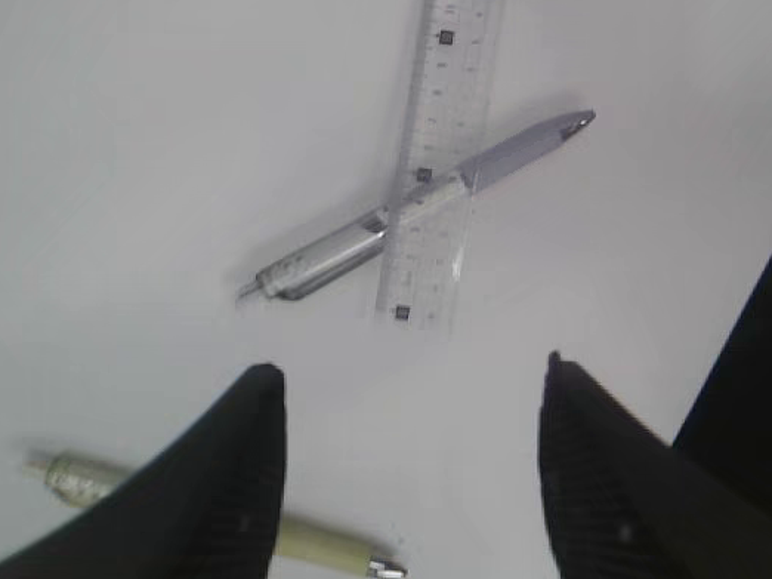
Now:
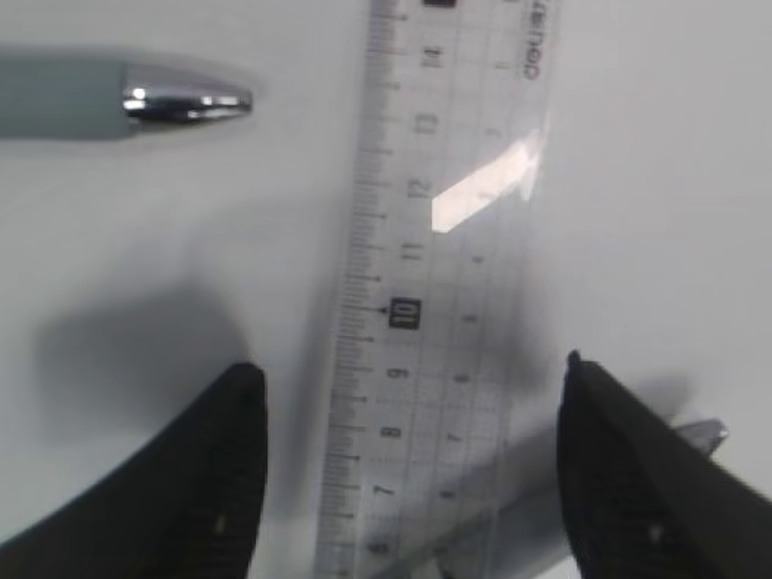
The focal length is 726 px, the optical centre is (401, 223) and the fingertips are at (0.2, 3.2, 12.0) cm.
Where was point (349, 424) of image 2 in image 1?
[419, 86]
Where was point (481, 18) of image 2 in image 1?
out of view
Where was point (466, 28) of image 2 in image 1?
out of view
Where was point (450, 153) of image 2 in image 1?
out of view
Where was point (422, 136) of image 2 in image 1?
out of view
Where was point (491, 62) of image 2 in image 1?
out of view
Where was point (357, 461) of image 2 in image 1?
[421, 105]
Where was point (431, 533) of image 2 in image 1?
[453, 141]
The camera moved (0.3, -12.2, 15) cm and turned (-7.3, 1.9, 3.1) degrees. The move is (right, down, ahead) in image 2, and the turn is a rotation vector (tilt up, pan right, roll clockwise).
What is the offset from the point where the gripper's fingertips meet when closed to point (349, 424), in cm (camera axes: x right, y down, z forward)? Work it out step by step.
Same point in image 1: (419, 86)
Lens distortion: small
Without the rotation = (419, 86) rotated by (7.3, -1.9, -3.1) degrees = (385, -13)
Parallax in y = -13 - 424 = -437 px
Pixels from centre = -13 - 223 = -236 px
Depth = (focal length * move down - pixels from centre * move ahead) / parallax = (726 * (-12.2) - (-236) * 15) / (-437) = (-8857.2 - (-3540)) / (-437) = -5317.2 / (-437) = 12.2 cm
Right of the camera = (x - centre x) * depth / focal length = (349 - 401) * 12.2 / 726 = -0.9 cm
Down from the camera = (y - centre y) * depth / focal length = (424 - 223) * 12.2 / 726 = 3.4 cm
From the fingertips = (right, down, depth) - fingertips = (-0.9, 3.4, 12.2) - (0.2, 3.2, 12.0) = (-1.1, 0.2, 0.2) cm
Would closing now pinch that exact spot? yes
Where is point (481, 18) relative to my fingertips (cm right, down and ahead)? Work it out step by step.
Same point in image 1: out of view, so can't triangulate
Estimated depth ≈ 11.0 cm
Right of the camera = (x - centre x) * depth / focal length = (481 - 401) * 11.0 / 726 = 1.2 cm
Down from the camera = (y - centre y) * depth / focal length = (18 - 223) * 11.0 / 726 = -3.1 cm
From the fingertips = (right, down, depth) - fingertips = (1.2, -3.1, 11.0) - (0.2, 3.2, 12.0) = (1.0, -6.3, -1.0) cm
Would closing now pinch that exact spot? no
